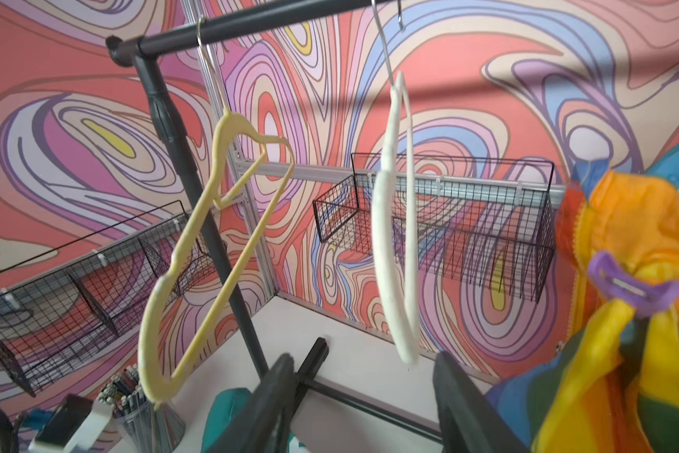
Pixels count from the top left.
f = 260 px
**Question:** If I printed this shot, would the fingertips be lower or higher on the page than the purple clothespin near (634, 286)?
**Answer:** lower

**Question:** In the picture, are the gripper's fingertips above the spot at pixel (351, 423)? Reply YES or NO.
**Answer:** YES

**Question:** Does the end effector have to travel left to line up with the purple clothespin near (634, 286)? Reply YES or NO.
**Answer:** NO

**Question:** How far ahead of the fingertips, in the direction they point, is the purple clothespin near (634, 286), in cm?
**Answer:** 2.7cm

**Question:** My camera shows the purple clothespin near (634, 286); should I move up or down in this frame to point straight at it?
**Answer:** up

